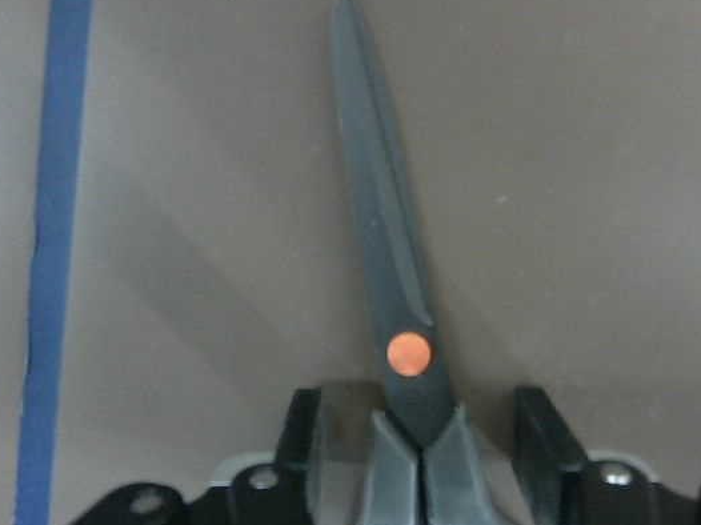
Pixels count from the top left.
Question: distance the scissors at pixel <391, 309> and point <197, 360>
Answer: Around 5.2 cm.

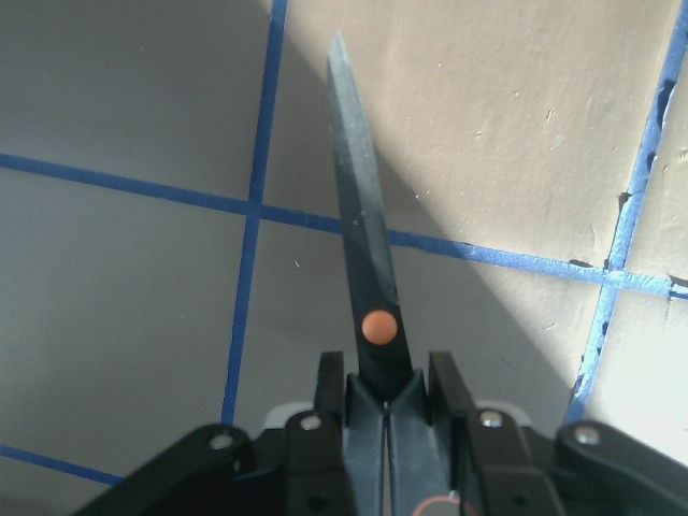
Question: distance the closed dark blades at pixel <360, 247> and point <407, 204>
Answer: Around 18.1 cm.

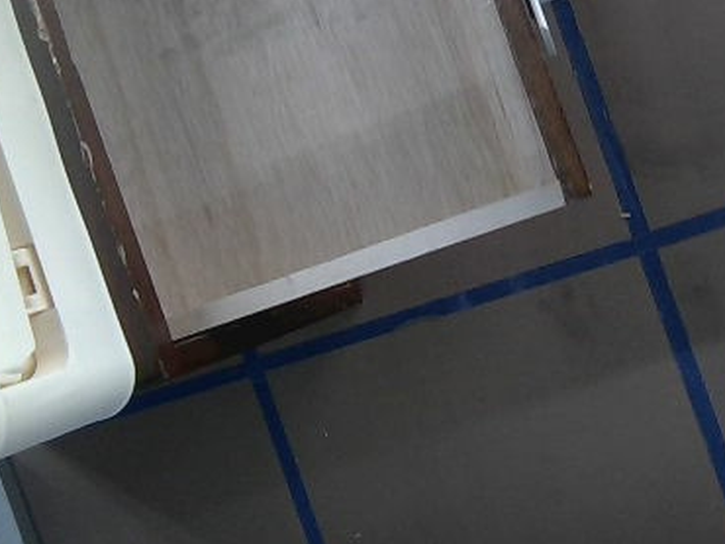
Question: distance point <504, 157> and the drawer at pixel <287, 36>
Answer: Around 10.5 cm.

